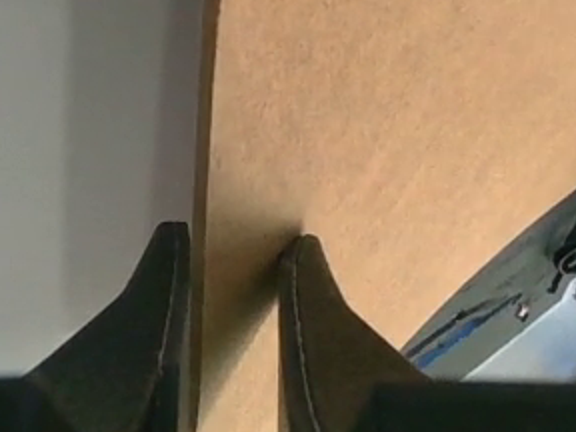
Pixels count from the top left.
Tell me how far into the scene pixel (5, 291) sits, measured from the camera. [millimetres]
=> 189 millimetres
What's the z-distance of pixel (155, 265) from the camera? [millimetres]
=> 124 millimetres
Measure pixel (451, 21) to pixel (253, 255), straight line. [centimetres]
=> 6.3 centimetres
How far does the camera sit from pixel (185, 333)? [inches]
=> 3.8 inches
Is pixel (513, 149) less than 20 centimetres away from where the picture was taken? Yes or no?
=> no
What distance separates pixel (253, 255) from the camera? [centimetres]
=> 14.2 centimetres
